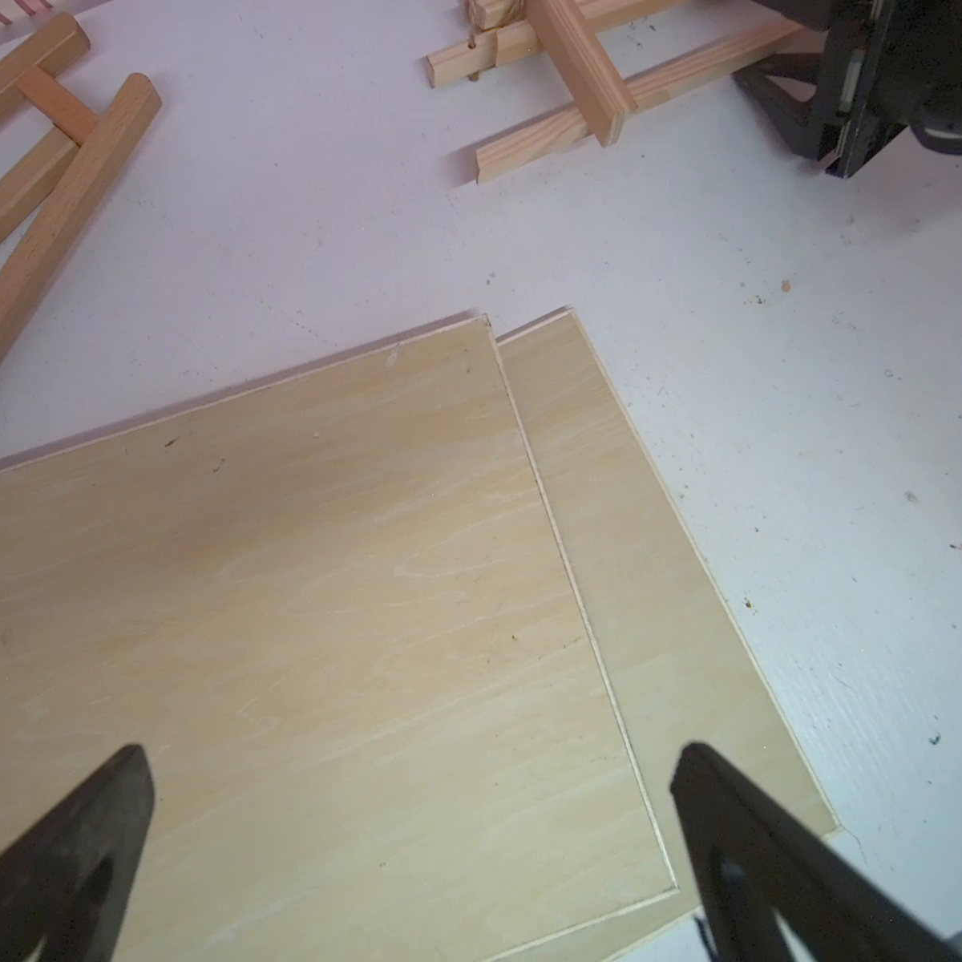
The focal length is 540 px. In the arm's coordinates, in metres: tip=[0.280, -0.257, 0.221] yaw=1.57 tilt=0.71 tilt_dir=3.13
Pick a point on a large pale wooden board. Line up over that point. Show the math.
Large pale wooden board: pixel (267, 586)
Spot straight below the gripper: (408, 666)
Error right in the picture ≈ -0.080 m
Error up in the picture ≈ 0.041 m
Picture right, in the arm's axes = (cos(yaw), sin(yaw)) = (cos(1.57), sin(1.57)) = (0.001, 1.000)
Picture up, in the arm's axes = (-sin(yaw), cos(yaw)) = (-1.000, 0.001)
Move = error right × picture right + error up × picture up = -0.080 × (0.001, 1.000) + 0.041 × (-1.000, 0.001) = (-0.041, -0.080) m
Goal = tip + move = (0.280, -0.257) + (-0.041, -0.080) = (0.239, -0.337) m
Length of the move = √((-0.041)² + (-0.080)²) = 0.090 m
Already lined up (within 0.02 m)? 0.090 ≥ 0.02, so no
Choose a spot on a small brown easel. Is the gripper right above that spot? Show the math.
Small brown easel: pixel (64, 175)
Spot straight below the gripper: (408, 666)
Error right in the picture ≈ -0.208 m
Error up in the picture ≈ 0.269 m
Picture right, in the arm's axes = (cos(yaw), sin(yaw)) = (cos(1.57), sin(1.57)) = (0.001, 1.000)
Picture up, in the arm's axes = (-sin(yaw), cos(yaw)) = (-1.000, 0.001)
Move = error right × picture right + error up × picture up = -0.208 × (0.001, 1.000) + 0.269 × (-1.000, 0.001) = (-0.269, -0.208) m
Goal = tip + move = (0.280, -0.257) + (-0.269, -0.208) = (0.011, -0.465) m
Length of the move = √((-0.269)² + (-0.208)²) = 0.340 m
Lined up (within 0.02 m)? 0.340 ≥ 0.02, so no
